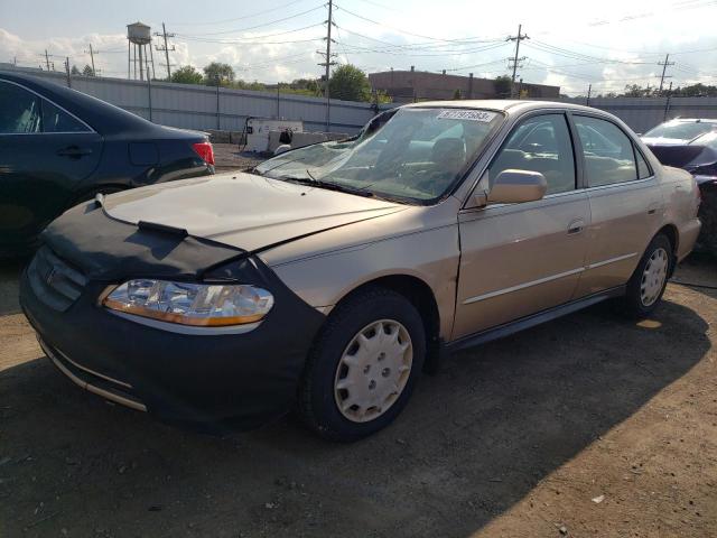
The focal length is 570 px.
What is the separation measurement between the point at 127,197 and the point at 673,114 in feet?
88.1

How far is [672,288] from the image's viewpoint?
568cm

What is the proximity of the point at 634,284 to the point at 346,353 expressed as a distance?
290 cm

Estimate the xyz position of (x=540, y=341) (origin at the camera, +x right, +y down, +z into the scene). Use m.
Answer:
(1.32, 0.52, 4.11)

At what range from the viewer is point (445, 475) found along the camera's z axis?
97.7 inches

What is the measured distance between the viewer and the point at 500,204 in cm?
308

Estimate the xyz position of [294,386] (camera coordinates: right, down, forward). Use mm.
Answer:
(-260, 472, 2287)

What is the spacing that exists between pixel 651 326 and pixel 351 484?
128 inches

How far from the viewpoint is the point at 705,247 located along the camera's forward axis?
6.38 m

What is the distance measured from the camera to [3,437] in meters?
2.51

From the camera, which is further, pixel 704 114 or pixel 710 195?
pixel 704 114

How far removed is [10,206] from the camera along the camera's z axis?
13.9 feet

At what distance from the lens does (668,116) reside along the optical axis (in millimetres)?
24188

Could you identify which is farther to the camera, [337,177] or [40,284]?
[337,177]

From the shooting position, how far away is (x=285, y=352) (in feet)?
7.25

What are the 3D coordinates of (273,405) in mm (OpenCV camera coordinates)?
(-339, 545, 2270)

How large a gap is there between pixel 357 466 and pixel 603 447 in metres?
1.23

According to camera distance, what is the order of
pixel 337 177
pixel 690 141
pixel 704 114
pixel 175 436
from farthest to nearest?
pixel 704 114 → pixel 690 141 → pixel 337 177 → pixel 175 436

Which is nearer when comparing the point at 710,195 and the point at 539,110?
the point at 539,110

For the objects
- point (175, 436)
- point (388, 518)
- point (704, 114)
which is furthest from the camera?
point (704, 114)

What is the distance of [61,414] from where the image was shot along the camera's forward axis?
2.71 meters

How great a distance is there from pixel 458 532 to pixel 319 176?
201 cm

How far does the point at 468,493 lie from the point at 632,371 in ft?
6.19
